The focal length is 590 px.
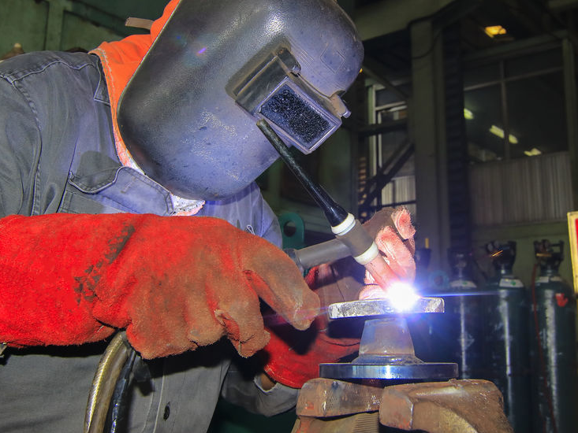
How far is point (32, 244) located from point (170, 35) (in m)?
0.52

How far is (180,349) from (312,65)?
0.60 metres

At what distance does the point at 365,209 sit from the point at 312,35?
1032 centimetres

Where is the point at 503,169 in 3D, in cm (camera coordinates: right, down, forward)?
(363, -80, 976)

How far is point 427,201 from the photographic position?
8691 mm

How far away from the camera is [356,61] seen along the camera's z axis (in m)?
1.21

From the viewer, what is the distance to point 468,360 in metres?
4.69

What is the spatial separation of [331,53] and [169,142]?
1.22 ft

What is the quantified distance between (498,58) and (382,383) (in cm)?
999

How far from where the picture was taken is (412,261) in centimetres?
129

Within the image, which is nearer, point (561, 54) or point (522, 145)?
point (561, 54)

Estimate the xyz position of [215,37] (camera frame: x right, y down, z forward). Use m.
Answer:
(-0.14, -0.35, 1.11)

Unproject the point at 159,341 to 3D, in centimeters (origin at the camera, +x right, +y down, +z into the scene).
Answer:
(-18, 17, 84)

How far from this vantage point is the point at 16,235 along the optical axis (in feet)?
2.72

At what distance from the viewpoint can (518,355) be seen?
448cm

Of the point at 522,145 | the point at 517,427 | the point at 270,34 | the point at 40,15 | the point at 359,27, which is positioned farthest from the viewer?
the point at 522,145

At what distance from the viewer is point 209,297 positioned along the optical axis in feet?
2.82

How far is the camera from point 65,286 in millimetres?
811

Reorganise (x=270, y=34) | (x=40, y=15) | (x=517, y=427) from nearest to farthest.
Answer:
(x=270, y=34), (x=40, y=15), (x=517, y=427)

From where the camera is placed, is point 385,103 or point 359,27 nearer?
point 359,27

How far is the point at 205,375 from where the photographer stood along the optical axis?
1361 millimetres

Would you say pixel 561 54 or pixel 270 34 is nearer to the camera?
pixel 270 34

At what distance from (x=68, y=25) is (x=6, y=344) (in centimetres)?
274
